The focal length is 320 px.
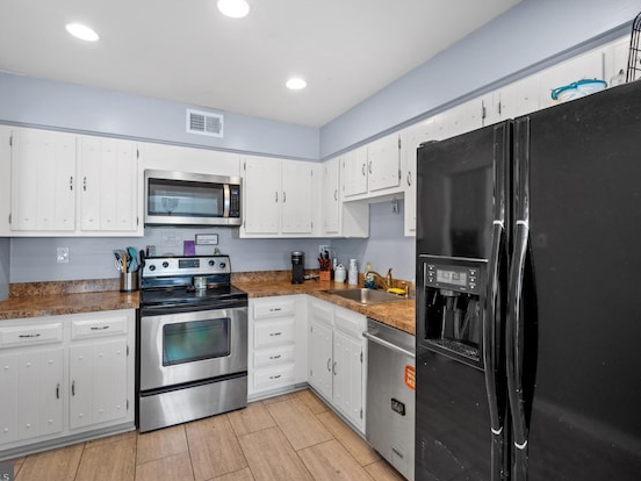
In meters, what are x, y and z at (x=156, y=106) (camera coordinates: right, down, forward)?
(-1.45, -1.18, 2.75)

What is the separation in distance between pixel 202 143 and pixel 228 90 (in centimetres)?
59

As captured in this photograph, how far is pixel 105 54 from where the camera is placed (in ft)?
6.77

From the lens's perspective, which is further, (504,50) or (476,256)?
(504,50)

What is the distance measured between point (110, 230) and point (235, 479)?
2.05 meters

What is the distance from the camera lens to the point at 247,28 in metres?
1.84

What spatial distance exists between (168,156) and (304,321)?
192 cm

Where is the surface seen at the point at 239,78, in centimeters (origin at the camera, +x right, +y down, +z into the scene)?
(-62, -124, 242)

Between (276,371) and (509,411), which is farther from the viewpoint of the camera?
(276,371)

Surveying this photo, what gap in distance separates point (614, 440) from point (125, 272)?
3.06 metres

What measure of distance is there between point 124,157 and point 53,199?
0.61m

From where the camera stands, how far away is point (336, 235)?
10.8ft

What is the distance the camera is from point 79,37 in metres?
1.88

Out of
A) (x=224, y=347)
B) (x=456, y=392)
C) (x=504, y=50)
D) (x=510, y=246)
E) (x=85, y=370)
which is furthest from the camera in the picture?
(x=224, y=347)

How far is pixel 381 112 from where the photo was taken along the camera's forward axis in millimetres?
2641

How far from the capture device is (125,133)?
8.62 feet

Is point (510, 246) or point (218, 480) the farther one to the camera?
point (218, 480)

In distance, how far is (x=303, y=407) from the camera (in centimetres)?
269

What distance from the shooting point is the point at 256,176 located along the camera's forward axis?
3175 mm

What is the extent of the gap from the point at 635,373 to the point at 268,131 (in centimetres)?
313

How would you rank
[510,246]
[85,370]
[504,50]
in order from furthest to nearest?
[85,370] > [504,50] > [510,246]

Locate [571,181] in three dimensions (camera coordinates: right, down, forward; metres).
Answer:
(0.72, -0.17, 0.96)

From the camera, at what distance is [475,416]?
1.24m
